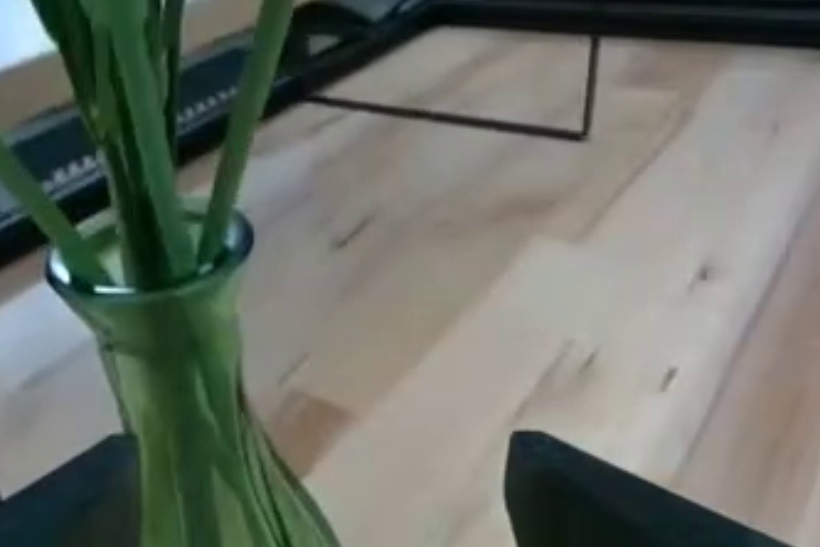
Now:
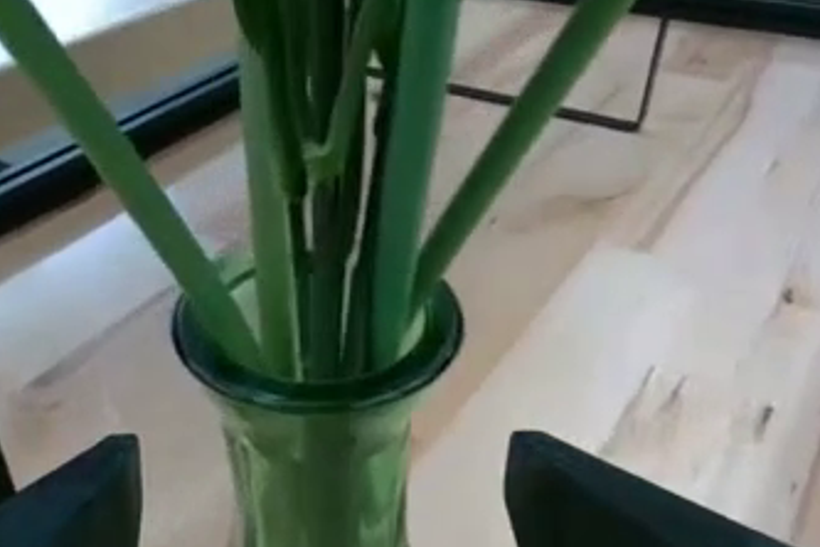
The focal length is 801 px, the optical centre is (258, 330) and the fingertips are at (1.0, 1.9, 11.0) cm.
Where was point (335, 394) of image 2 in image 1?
[164, 286]
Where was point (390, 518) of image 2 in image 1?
[230, 397]
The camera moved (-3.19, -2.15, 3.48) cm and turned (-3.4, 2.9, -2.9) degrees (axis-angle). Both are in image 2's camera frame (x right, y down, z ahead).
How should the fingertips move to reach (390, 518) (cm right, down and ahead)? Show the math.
Same point in image 1: (230, 397)
Lens distortion: small
Corrected for the turn = (230, 397) rotated by (3.4, -2.9, 2.9) degrees = (187, 347)
Parallax in x = 187 - 390 = -203 px
Pixels from centre = 187 - 258 = -71 px
Depth = (focal length * move right - pixels from centre * move ahead) / parallax = (801 * (-3.19) - (-71) * 3.48) / (-203) = (-2555.19 - (-247.08)) / (-203) = -2308.11 / (-203) = 11.4 cm
Right of the camera = (x - centre x) * depth / focal length = (390 - 258) * 11.4 / 801 = 1.9 cm
Down from the camera = (y - centre y) * depth / focal length = (518 - 330) * 11.4 / 801 = 2.7 cm
Offset = (right, down, depth) - fingertips = (1.9, 2.7, 11.4) - (1.0, 1.9, 11.0) = (0.9, 0.8, 0.4) cm
Between the fingers? yes
